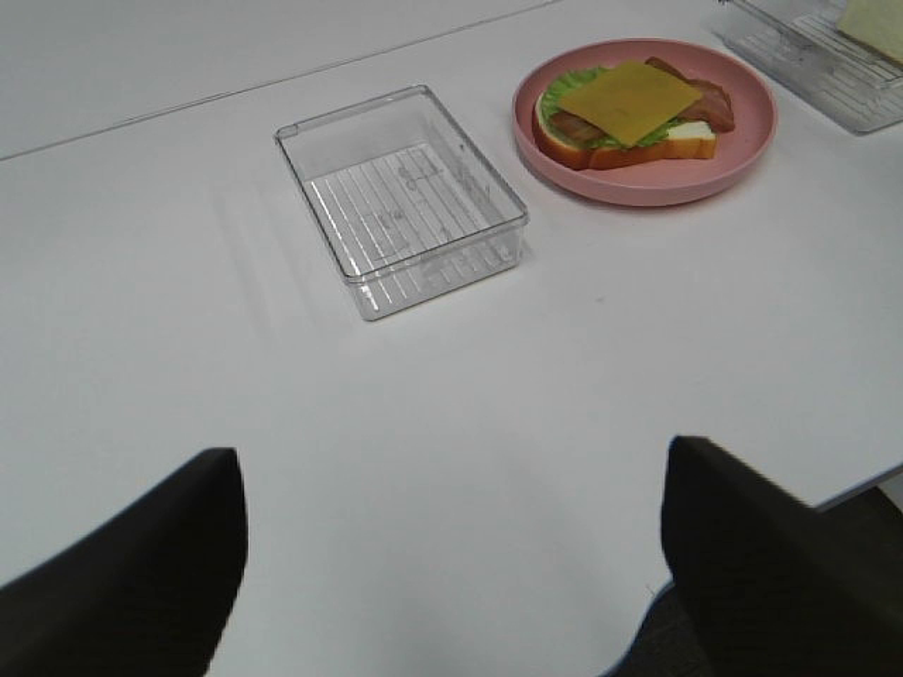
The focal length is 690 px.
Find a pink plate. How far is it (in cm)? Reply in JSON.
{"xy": [666, 182], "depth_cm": 54.1}
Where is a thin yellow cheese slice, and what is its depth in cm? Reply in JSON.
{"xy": [635, 98], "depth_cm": 57.0}
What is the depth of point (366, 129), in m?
0.580
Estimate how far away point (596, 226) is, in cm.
52.4
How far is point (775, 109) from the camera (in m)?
0.547
